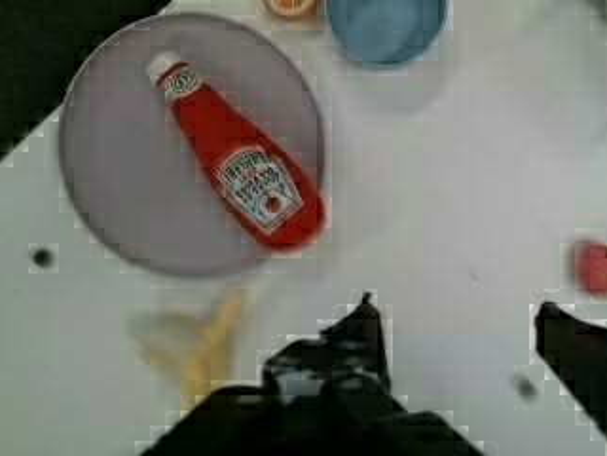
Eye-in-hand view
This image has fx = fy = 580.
A grasp on the ketchup @ 268,192 requires a jaw opening of about 2.3 inches.
The longest measurement of the ketchup @ 268,192 is around 8.5 inches.
